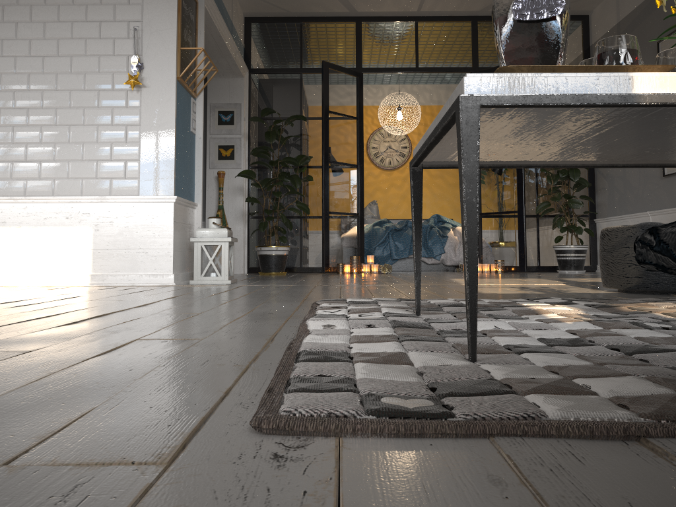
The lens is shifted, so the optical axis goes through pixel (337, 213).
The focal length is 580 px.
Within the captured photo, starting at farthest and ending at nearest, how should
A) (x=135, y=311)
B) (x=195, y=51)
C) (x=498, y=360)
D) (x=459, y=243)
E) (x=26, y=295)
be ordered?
(x=459, y=243) → (x=195, y=51) → (x=26, y=295) → (x=135, y=311) → (x=498, y=360)

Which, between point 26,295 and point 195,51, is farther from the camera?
point 195,51

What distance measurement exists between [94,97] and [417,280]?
3104 millimetres

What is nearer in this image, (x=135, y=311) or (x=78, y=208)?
(x=135, y=311)

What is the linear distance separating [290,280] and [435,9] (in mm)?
3848

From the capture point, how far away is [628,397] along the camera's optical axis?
2.36 ft

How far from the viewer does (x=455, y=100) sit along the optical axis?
103 cm

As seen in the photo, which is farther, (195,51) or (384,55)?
(384,55)

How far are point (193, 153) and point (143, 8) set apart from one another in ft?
3.52

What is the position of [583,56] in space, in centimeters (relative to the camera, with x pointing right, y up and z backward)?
(286, 183, -682)

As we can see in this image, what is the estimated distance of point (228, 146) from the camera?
21.7 feet

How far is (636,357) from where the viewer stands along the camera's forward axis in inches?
40.6

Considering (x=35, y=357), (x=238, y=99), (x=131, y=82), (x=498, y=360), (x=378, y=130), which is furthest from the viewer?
(x=378, y=130)

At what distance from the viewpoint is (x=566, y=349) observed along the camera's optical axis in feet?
3.66

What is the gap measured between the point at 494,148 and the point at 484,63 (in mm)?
5750

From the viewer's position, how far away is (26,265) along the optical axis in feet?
12.8

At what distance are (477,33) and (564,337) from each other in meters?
6.16

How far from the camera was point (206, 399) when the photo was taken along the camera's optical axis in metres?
0.78

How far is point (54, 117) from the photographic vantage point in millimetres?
3935

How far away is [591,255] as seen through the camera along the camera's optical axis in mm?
6641

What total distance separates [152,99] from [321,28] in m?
3.41

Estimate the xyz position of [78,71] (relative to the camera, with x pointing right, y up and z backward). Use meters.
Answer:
(-1.76, 0.96, -3.96)

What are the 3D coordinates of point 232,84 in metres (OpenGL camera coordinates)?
(-1.21, 1.47, -6.66)
